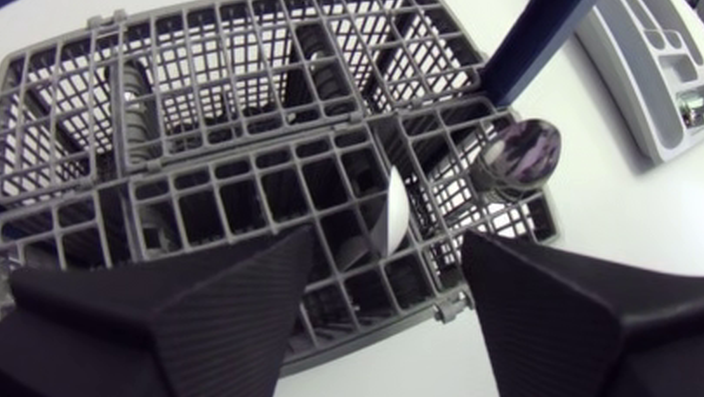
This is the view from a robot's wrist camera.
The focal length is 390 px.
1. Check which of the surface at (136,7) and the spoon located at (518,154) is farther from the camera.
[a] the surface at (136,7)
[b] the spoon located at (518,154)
[a]
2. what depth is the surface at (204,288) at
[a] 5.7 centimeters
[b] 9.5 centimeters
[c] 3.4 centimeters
[a]
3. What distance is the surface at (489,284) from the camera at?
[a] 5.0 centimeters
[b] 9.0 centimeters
[b]
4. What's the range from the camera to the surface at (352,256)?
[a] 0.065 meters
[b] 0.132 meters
[b]
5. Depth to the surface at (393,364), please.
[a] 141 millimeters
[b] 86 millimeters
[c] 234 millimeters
[c]
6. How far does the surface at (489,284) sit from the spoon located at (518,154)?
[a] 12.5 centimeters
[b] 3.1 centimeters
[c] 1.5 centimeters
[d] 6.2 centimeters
[d]
